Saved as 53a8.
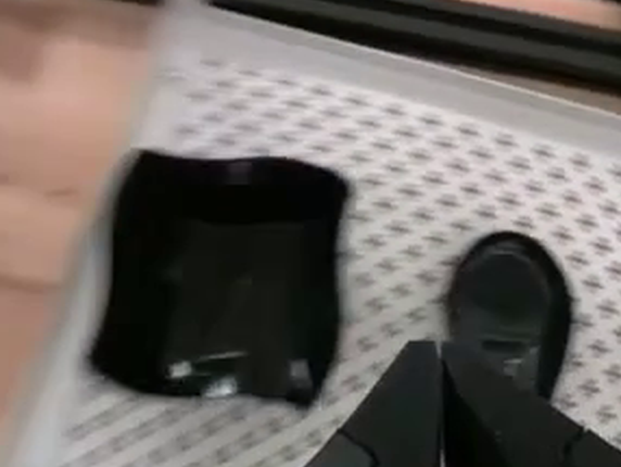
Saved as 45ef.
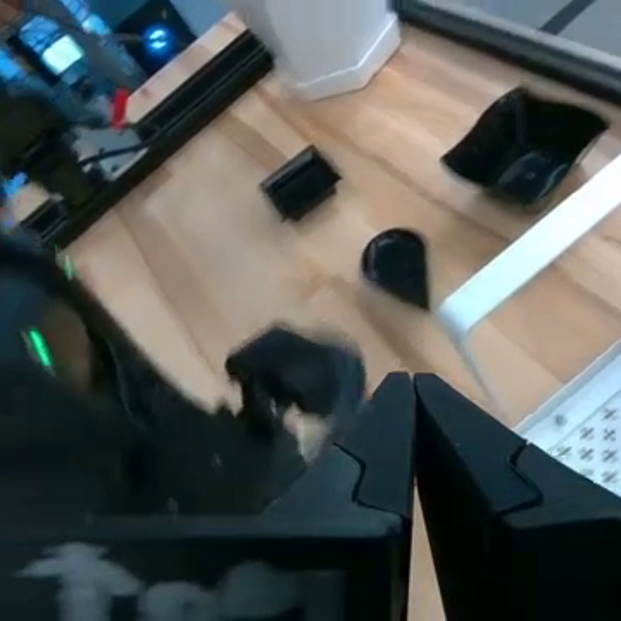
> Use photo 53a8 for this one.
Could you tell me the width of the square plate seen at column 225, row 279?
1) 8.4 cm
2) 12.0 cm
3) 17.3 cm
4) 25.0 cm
1)
